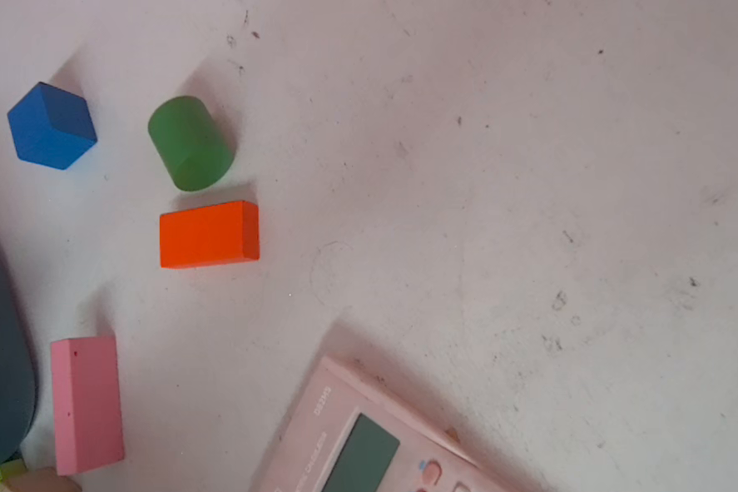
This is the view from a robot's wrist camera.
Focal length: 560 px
The blue block at pixel (54, 131) is the target; the vertical direction the pink bar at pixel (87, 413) needs to travel in the image is up.
With the camera unmoved, the horizontal direction the blue block at pixel (54, 131) must move in to be centred is right.
